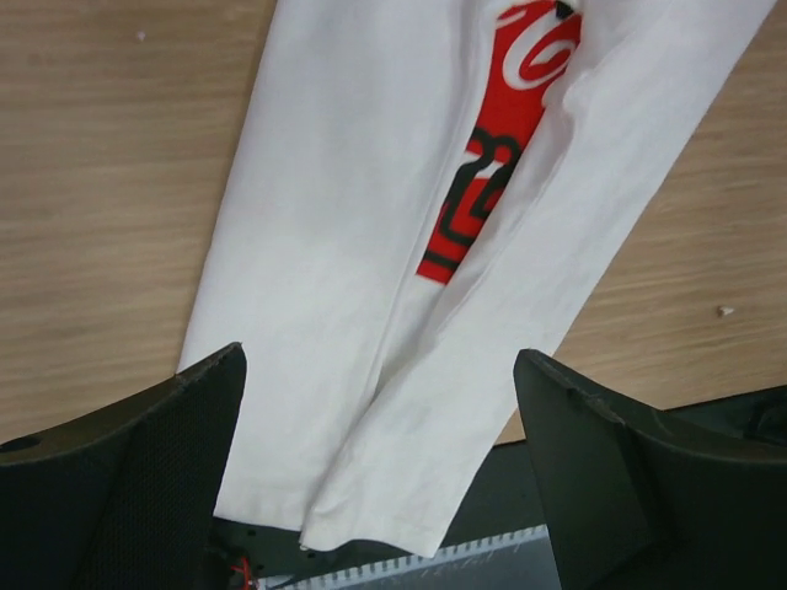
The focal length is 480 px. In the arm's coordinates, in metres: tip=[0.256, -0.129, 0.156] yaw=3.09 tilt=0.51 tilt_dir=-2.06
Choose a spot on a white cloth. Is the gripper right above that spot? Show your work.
White cloth: at (367, 97)
Where the gripper would land: (328, 231)
Offset right in the picture ≈ 0.022 m
Offset up in the picture ≈ 0.071 m
Picture right, in the arm's axes = (cos(yaw), sin(yaw)) = (cos(3.09), sin(3.09)) = (-0.999, 0.052)
Picture up, in the arm's axes = (-sin(yaw), cos(yaw)) = (-0.052, -0.999)
Move = offset right × picture right + offset up × picture up = 0.022 × (-0.999, 0.052) + 0.071 × (-0.052, -0.999) = (-0.026, -0.070) m
Target = tip + move = (0.256, -0.129) + (-0.026, -0.070) = (0.230, -0.199) m
Distance to move = √((-0.026)² + (-0.070)²) = 0.075 m
Lined up (within 0.02 m)? 0.075 ≥ 0.02, so no
